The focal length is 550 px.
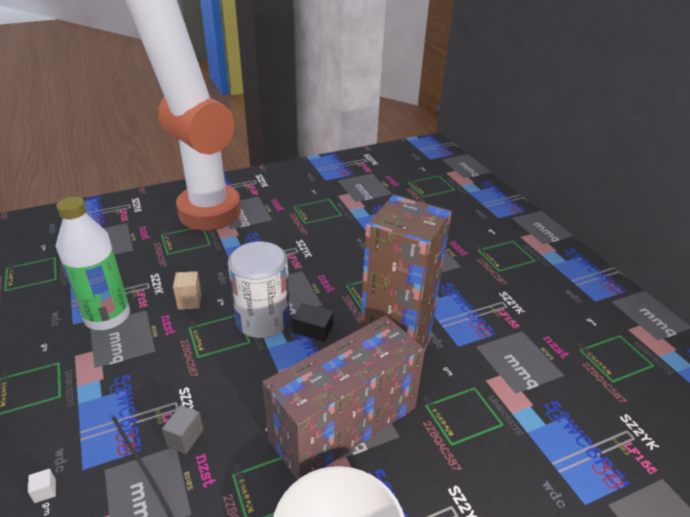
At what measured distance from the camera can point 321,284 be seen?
82.0 centimetres

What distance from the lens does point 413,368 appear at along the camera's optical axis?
0.595 m

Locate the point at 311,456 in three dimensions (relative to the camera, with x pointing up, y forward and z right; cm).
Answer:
(-19.8, 55.5, -3.4)

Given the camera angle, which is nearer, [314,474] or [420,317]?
[314,474]

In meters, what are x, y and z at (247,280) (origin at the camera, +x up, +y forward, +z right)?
(-0.027, 0.666, -0.118)

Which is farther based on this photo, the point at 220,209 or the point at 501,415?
the point at 220,209

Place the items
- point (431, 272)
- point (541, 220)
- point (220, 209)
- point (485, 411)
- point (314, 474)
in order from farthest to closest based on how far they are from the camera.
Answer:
point (541, 220), point (220, 209), point (485, 411), point (431, 272), point (314, 474)

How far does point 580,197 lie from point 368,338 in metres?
0.501

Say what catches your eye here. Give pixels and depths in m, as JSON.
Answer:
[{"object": "box", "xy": [342, 395], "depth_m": 0.536}, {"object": "block", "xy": [187, 290], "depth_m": 0.751}]

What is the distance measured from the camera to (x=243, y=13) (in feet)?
5.470

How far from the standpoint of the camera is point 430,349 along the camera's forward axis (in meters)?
0.724

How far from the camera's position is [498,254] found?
34.96 inches

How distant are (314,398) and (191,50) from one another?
519 millimetres

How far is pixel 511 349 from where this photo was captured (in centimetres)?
72.7

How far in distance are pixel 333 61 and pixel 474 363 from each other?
105.2cm

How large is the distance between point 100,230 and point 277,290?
0.758 ft

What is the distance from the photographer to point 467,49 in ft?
3.532

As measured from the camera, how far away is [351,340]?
59.3cm
